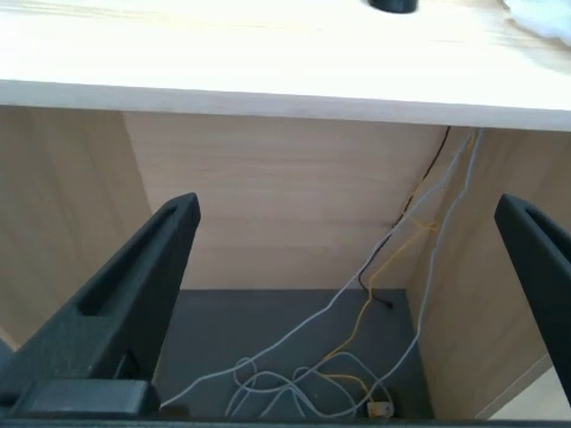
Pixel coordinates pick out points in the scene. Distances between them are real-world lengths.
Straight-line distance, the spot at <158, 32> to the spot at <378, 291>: 1.00 metres.
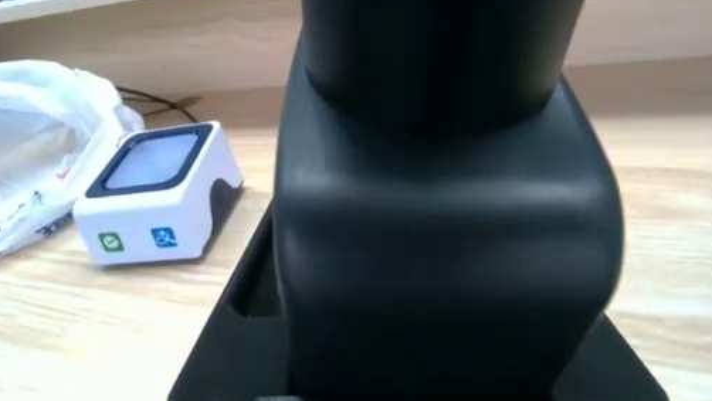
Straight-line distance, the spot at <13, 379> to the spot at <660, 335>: 0.37 metres.
